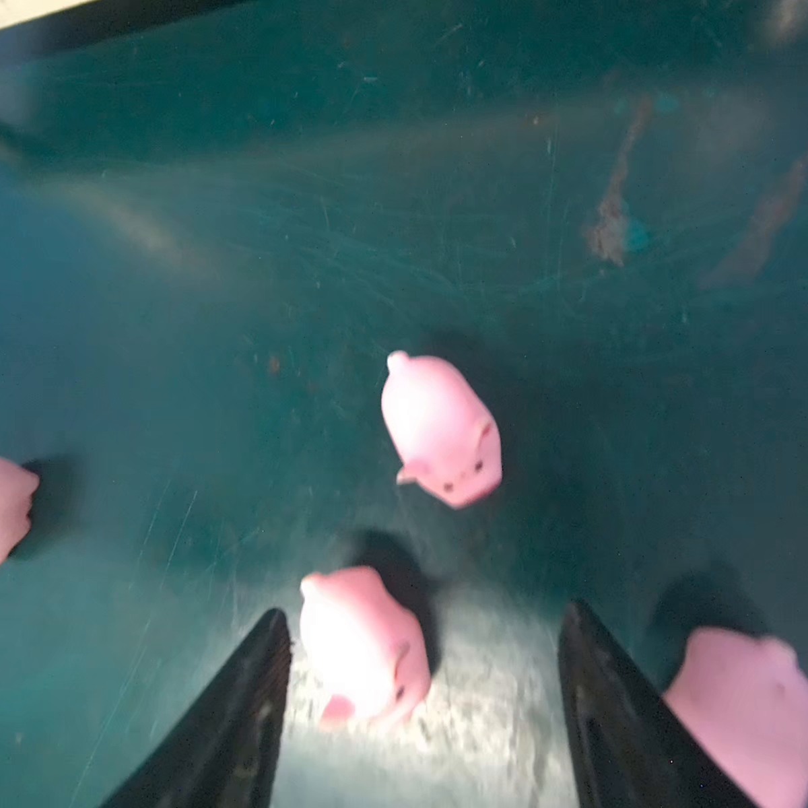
fingertips to the pink pig located at column 438, row 419 under 12 centimeters? Answer: Yep
Robot, is the corner pig located at column 743, row 699 under 20 centimeters from your finger tips? Answer: Yep
